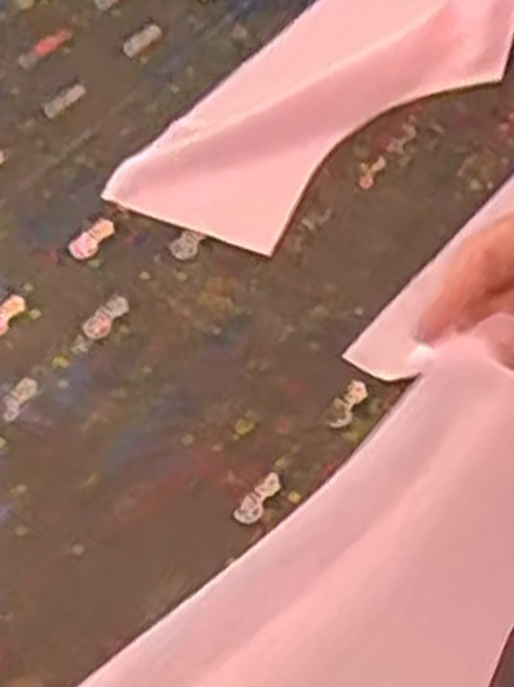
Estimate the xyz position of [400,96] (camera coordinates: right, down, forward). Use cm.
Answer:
(9.7, -16.2, 76.2)

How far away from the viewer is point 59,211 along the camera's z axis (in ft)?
2.344

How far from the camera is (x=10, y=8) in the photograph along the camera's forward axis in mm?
841

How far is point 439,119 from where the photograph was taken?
74.4 cm

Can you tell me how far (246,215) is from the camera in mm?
702

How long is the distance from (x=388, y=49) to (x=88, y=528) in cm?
39.4

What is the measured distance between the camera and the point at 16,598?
1.830 ft

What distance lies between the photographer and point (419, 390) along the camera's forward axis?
437mm

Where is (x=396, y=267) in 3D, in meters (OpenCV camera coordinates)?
(0.085, -0.045, 0.676)

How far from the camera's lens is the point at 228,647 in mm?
407

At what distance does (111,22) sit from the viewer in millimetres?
824

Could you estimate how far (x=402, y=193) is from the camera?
0.712 meters

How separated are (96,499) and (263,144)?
0.271 meters

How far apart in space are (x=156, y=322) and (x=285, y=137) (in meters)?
0.164

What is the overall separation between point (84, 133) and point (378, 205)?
20.5 centimetres

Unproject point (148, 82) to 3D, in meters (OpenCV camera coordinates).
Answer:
(-0.072, -0.174, 0.786)
